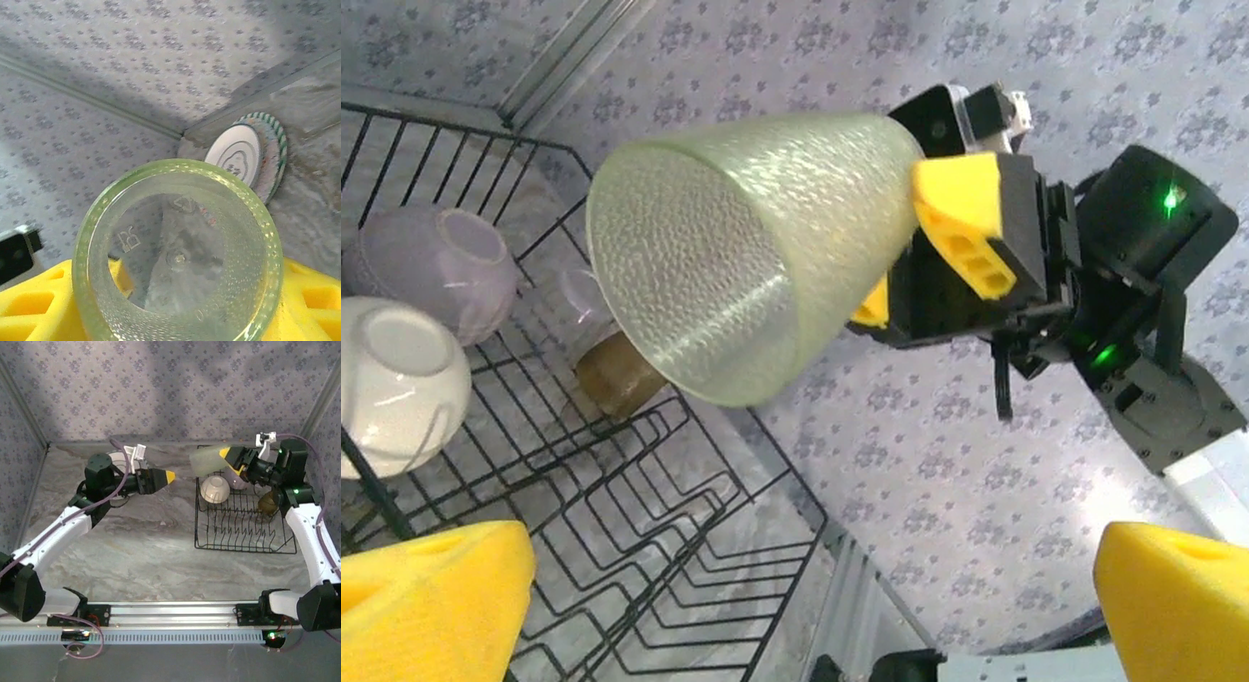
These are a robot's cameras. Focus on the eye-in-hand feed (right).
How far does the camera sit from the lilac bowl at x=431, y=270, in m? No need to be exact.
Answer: 0.39m.
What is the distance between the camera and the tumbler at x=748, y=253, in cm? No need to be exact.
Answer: 19cm.
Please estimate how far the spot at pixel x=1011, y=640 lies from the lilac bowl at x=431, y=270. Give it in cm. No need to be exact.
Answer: 83cm.
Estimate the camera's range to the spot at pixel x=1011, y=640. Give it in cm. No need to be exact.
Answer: 79cm.
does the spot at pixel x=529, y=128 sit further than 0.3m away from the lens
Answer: Yes.
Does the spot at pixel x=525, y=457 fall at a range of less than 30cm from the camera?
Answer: No.
